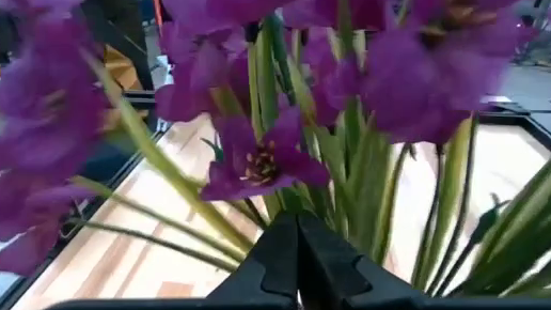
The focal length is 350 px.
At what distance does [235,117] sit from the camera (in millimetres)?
116

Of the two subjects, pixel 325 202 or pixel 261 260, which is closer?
pixel 261 260

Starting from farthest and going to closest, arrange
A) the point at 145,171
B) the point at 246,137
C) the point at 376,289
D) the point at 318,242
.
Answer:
the point at 145,171 > the point at 246,137 > the point at 318,242 > the point at 376,289

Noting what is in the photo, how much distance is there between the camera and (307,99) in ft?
0.390

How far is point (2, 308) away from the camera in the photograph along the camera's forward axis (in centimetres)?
34.4

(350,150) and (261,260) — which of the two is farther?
(350,150)

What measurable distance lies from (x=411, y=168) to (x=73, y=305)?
1.995 feet

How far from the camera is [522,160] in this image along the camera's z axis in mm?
608

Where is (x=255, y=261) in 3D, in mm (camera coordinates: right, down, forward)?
(-4, 22, 69)

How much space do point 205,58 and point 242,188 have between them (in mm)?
44

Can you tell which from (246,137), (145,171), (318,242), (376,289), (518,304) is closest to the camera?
(518,304)

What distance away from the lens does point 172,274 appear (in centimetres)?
38.1

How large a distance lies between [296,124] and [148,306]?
0.294ft

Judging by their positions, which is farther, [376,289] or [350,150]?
[350,150]

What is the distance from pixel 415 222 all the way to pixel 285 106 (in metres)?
0.403

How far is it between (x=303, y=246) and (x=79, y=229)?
1.506 feet

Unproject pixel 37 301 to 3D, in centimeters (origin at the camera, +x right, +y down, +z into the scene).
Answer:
(-24.9, 15.4, 34.5)

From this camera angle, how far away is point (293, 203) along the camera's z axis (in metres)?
0.125

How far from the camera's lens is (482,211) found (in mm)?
486

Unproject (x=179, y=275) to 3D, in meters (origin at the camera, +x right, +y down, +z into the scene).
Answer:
(-0.107, 0.135, 0.379)

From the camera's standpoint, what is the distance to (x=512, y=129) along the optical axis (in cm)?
71.6

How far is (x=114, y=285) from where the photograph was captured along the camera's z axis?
1.195ft
